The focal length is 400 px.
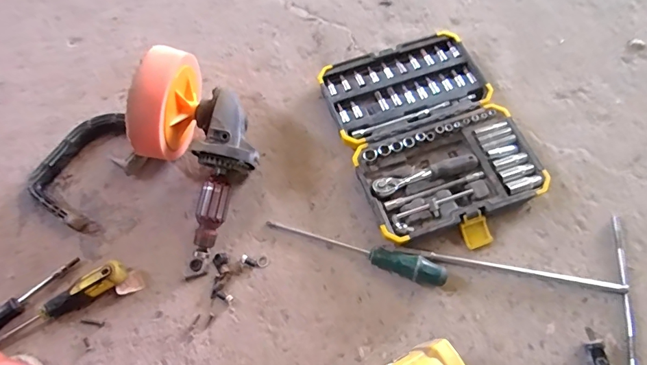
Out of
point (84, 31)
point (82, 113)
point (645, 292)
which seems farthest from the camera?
point (84, 31)

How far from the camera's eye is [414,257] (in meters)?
0.51

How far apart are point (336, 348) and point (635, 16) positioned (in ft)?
2.42

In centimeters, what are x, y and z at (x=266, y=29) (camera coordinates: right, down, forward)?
(-10.1, -26.9, 71.3)

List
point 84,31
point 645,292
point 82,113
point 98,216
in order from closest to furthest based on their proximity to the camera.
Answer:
1. point 645,292
2. point 98,216
3. point 82,113
4. point 84,31

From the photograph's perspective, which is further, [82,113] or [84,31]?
[84,31]

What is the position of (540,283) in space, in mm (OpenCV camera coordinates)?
(276, 129, 514)

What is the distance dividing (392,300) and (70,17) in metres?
0.77

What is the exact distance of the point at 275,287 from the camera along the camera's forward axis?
531mm

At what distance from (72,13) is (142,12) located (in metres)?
0.14

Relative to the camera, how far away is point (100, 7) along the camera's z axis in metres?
0.77

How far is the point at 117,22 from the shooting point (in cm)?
75.7

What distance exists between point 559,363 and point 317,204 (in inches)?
13.93

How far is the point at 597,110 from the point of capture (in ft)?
2.03

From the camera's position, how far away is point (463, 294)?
0.52 metres

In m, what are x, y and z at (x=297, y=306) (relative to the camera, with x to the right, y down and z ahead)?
(-0.034, 0.159, 0.520)

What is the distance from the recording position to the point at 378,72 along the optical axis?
63.6cm

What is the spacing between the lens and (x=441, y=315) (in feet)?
1.67

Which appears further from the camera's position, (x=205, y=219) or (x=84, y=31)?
(x=84, y=31)

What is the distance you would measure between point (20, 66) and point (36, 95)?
8.5 centimetres

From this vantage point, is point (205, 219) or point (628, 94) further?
point (628, 94)

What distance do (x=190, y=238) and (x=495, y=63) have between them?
0.55 meters

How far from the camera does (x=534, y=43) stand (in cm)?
67.7
